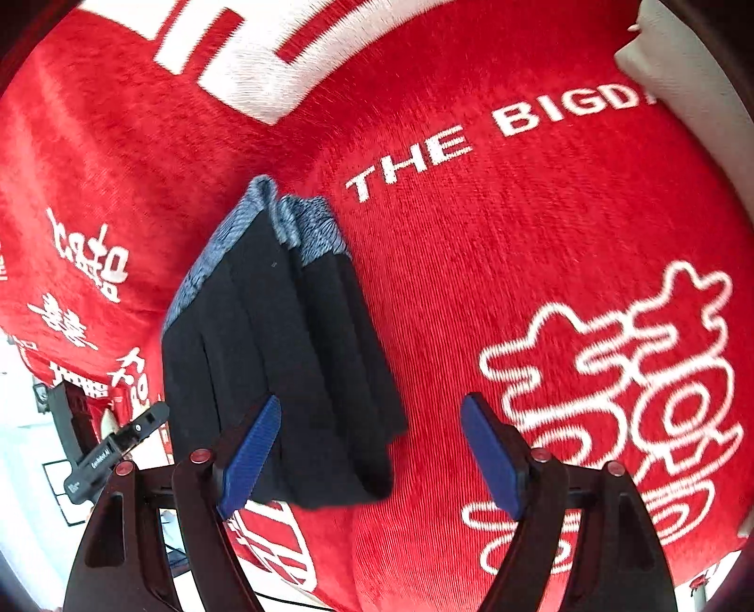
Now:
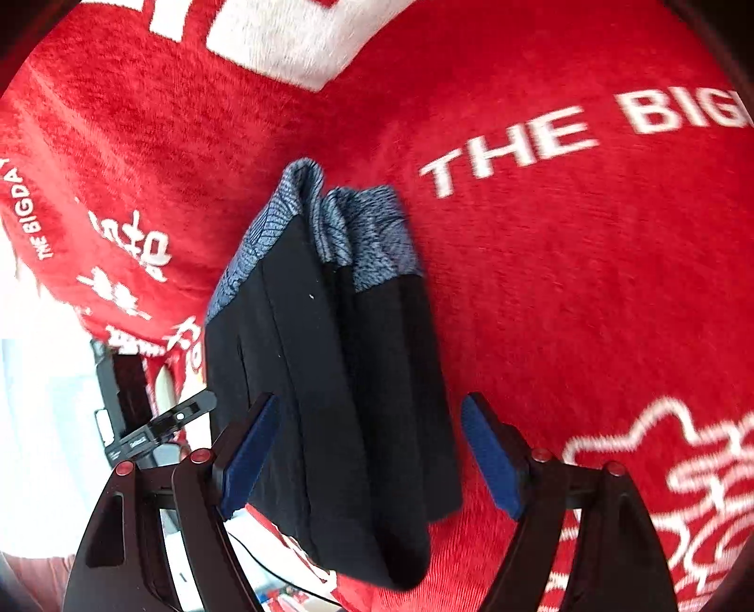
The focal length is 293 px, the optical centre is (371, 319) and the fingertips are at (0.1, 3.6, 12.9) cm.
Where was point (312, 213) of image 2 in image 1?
[271, 211]
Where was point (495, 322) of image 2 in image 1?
[407, 280]
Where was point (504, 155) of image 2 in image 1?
[407, 166]
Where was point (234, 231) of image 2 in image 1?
[189, 247]
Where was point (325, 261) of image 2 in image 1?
[282, 243]
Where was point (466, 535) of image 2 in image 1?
[421, 461]
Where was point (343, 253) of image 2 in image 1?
[294, 237]
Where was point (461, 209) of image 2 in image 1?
[376, 207]
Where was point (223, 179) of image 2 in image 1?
[188, 196]
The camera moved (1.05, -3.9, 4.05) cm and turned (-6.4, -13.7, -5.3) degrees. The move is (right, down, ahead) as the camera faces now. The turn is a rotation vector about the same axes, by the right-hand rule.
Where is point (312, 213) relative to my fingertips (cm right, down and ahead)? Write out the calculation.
In image 1: (271, 211)
Lens distortion: too large to triangulate
Depth by eye ≈ 11.4 cm
Right of the camera ≈ -2.5 cm
Down from the camera ≈ -4.4 cm
From the fingertips = (right, down, depth) − fingertips = (-2.5, -4.4, 11.4) − (0.1, 3.6, 12.9) = (-2.6, -8.0, -1.5) cm
Is that point where the fingertips would close? no
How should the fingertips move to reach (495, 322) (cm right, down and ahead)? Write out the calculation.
In image 1: (407, 280)
Lens distortion: small
Without the rotation = (407, 280) rotated by (6.4, 13.7, 5.3) degrees = (489, 250)
Disparity in y = 250 − 322 = -72 px
Pixels from centre = 250 − 319 = -69 px
Depth = (focal length × move down − pixels from centre × move ahead) / disparity = (293 × (-3.9) − (-69) × 4.05) / (-72) = (-1142.7 − (-279.45)) / (-72) = -863.25 / (-72) = 12.0 cm
Right of the camera ≈ 5.4 cm
Down from the camera ≈ 0.1 cm
From the fingertips = (right, down, depth) − fingertips = (5.4, 0.1, 12.0) − (0.1, 3.6, 12.9) = (5.3, -3.5, -0.9) cm
Is that point where the fingertips would close? no
